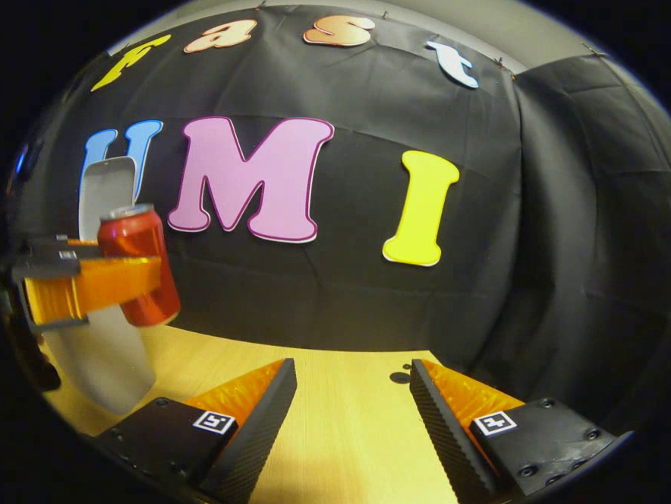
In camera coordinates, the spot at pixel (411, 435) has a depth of 311 millimetres.
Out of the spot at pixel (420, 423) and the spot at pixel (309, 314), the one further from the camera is the spot at pixel (309, 314).
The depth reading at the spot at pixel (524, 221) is 571 millimetres.
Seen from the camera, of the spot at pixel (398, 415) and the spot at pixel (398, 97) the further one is the spot at pixel (398, 97).
